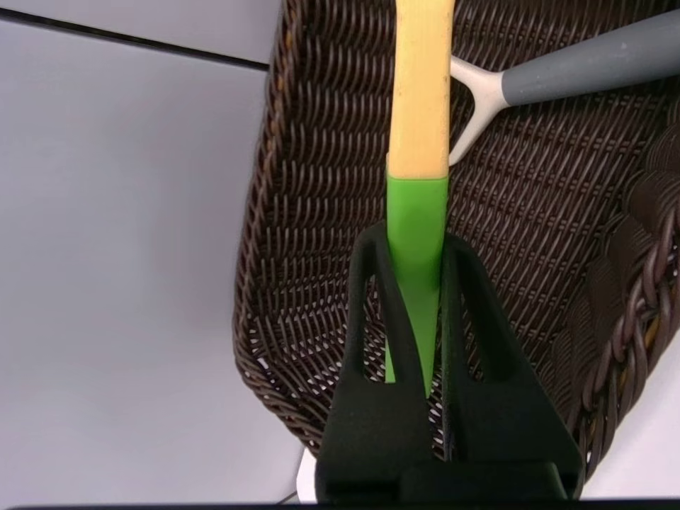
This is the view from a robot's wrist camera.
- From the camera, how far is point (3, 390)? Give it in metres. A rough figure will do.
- Its depth is about 0.23 m.
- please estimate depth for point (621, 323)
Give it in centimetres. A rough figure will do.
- Maybe 13 cm.
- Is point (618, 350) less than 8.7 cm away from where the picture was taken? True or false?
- false
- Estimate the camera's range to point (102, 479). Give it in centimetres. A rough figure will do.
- Estimated at 29 cm.
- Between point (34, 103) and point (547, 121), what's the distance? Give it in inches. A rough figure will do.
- Best guess: 9 in.
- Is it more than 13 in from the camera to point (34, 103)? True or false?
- false
